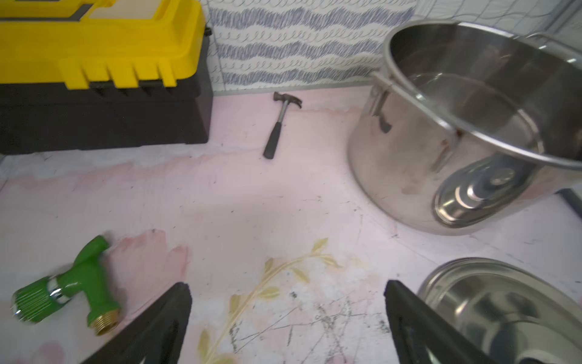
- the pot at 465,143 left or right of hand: Right
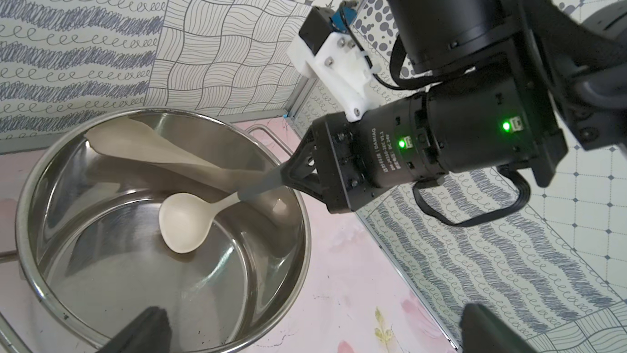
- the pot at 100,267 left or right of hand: Left
